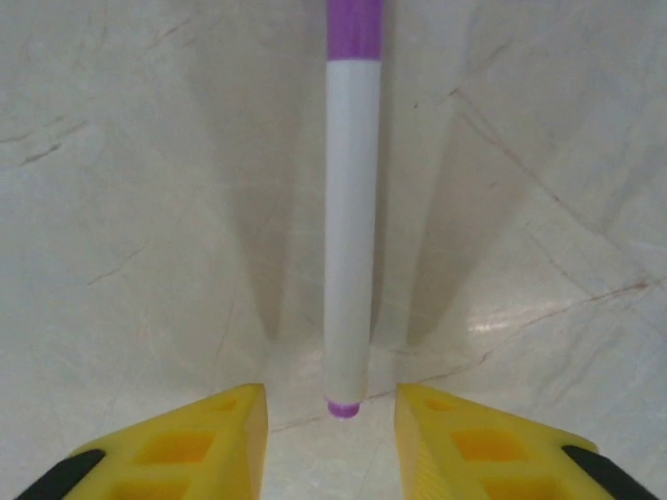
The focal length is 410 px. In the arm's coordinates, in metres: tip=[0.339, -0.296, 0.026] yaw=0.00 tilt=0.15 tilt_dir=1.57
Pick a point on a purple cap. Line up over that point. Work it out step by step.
Purple cap: pixel (352, 20)
Spot straight below the gripper: (331, 406)
Error right in the image: about 0.004 m
Error up in the image: about 0.077 m
Image right, in the arm's axes = (cos(yaw), sin(yaw)) = (cos(0.00), sin(0.00)) = (1.000, 0.000)
Image up, in the arm's axes = (-sin(yaw), cos(yaw)) = (0.000, 1.000)
Move = error right * image right + error up * image up = 0.004 * (1.000, 0.000) + 0.077 * (0.000, 1.000) = (0.004, 0.077) m
New position = tip + move = (0.339, -0.296) + (0.004, 0.077) = (0.343, -0.219) m
Distance to move = sqrt(0.004^2 + 0.077^2) = 0.077 m
Already lined up (within 0.02 m)? 0.077 >= 0.02, so no
